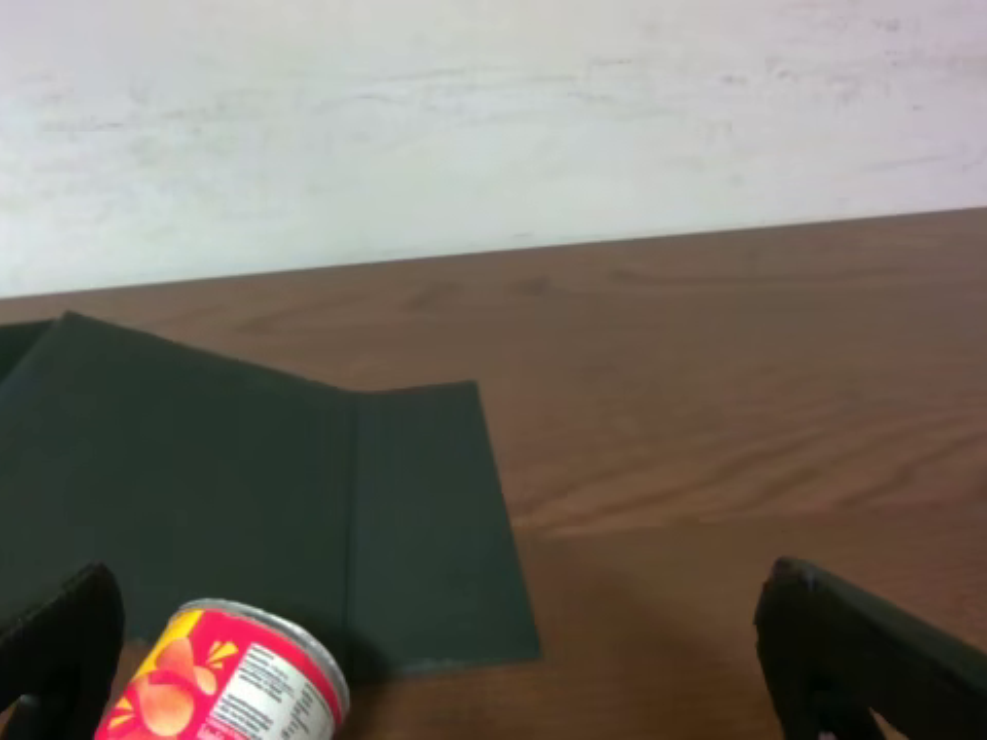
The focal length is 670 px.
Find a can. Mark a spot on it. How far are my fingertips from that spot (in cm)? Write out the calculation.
Where the fingertips would meet: at (428, 612), depth ≈ 9.5 cm
Can: at (237, 679), depth ≈ 19.2 cm
Forward = object depth − fingertip depth = 19.2 − 9.5 = 9.7 cm
Right of the fingertips ≈ -5.5 cm
Down from the fingertips ≈ 5.5 cm
Total distance = √(forward² + right² + down²) = √(9.7² + (-5.5)² + 5.5²) = 12.4 cm
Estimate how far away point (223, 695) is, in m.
0.187
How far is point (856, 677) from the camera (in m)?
0.074
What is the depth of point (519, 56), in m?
0.537
